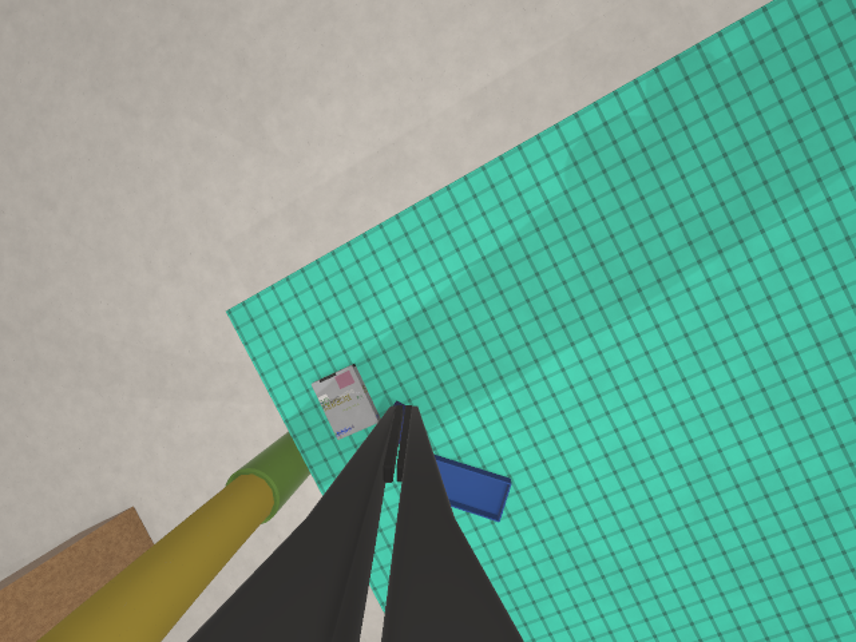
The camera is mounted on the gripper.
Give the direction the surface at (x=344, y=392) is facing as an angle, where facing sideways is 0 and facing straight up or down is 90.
90 deg
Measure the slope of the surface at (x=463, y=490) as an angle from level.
0 deg
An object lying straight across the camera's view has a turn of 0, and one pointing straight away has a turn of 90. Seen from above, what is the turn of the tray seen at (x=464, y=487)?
15 deg
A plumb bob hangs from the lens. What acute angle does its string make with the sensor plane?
82 deg
